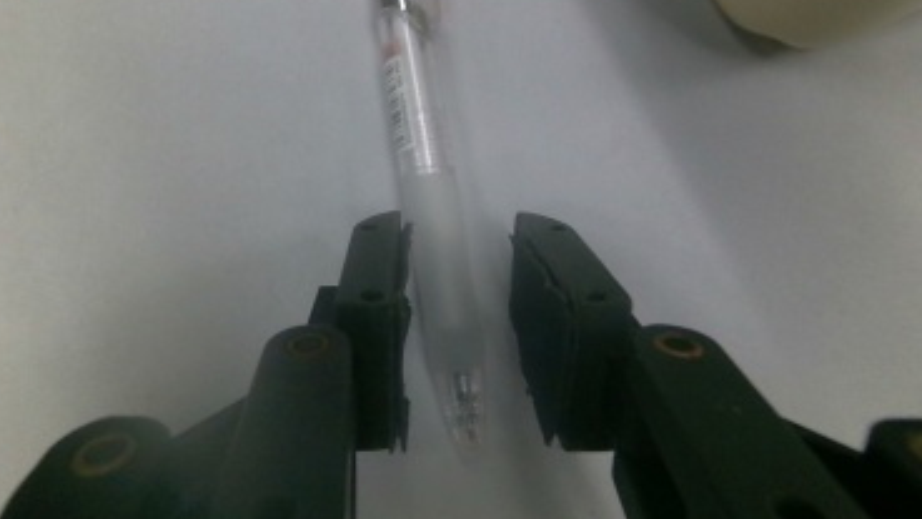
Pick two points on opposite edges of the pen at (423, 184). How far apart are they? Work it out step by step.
Physical size ≈ 1.1 cm
Edges: (402, 187), (454, 180)
Size in pixels = √((454 − 402)² + (187 − 180)²) = 52 px
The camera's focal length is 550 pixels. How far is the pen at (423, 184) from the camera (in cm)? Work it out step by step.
Distance from the camera = focal length × physical size / size in pixels = 550 × 1.1 / 52 = 11.6 cm
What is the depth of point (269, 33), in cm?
12.5
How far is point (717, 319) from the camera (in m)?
0.113
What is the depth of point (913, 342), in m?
0.112
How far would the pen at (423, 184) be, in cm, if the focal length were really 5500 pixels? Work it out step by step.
Distance from the camera = focal length × physical size / size in pixels = 5500 × 1.1 / 52 = 116.3 cm
